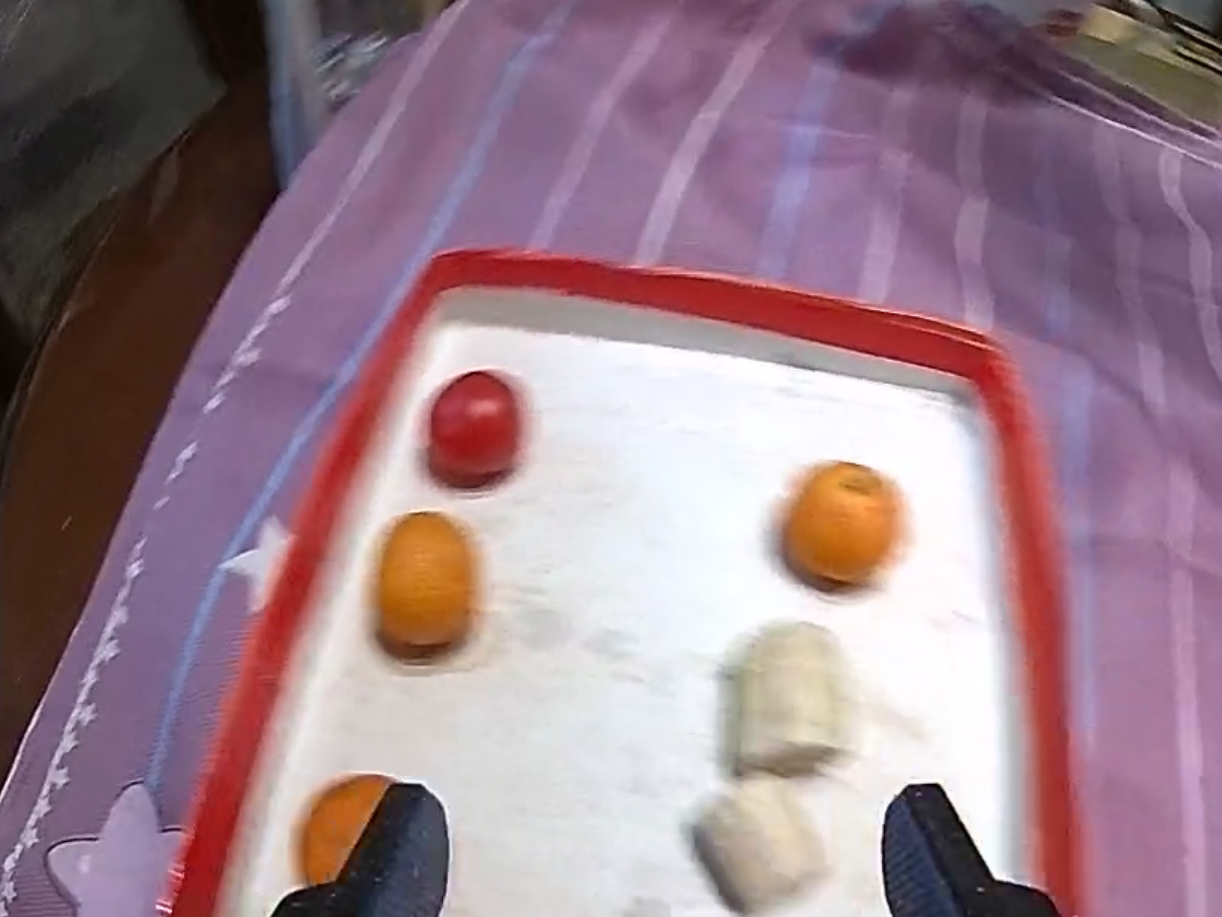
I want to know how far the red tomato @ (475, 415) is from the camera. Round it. It's 26 centimeters away.
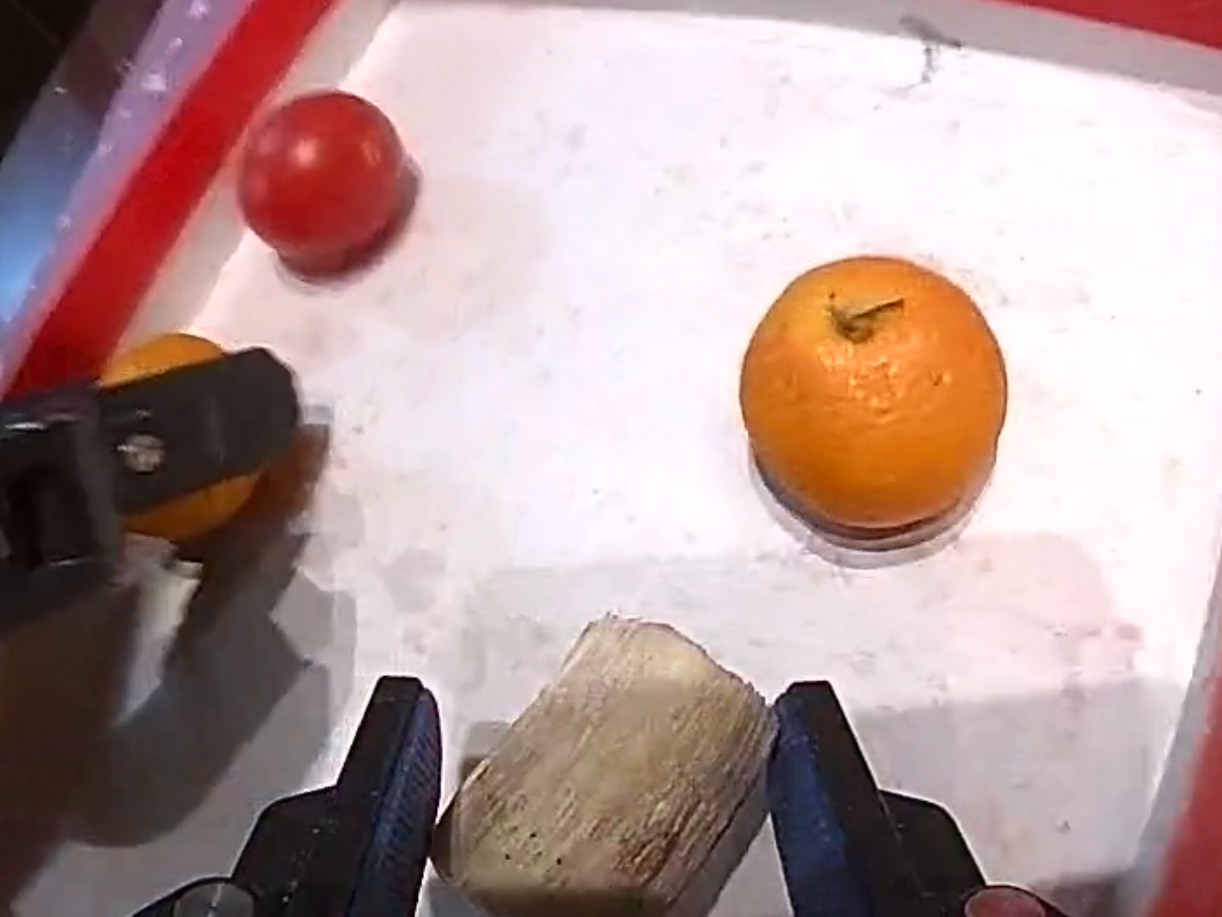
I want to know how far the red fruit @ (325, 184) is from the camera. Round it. It's 18 centimeters away.
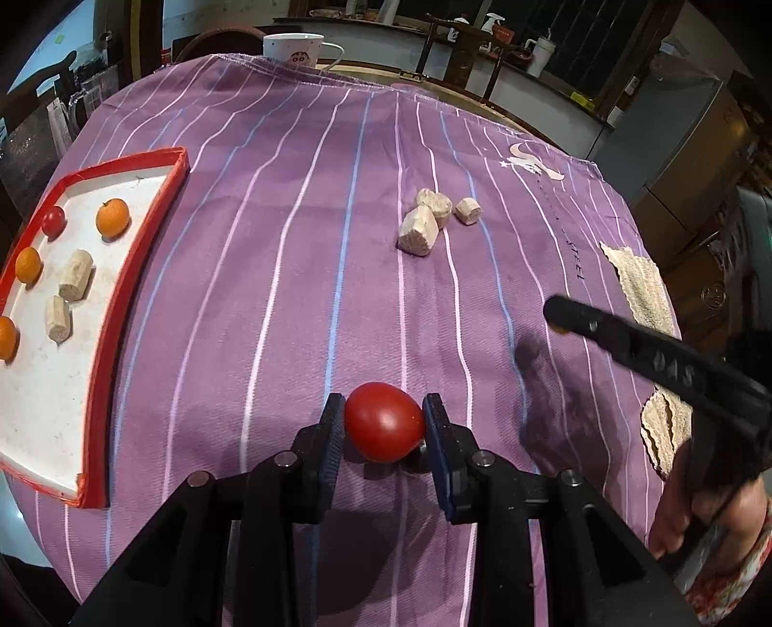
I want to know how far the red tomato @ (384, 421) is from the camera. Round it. It's 11 centimeters away.
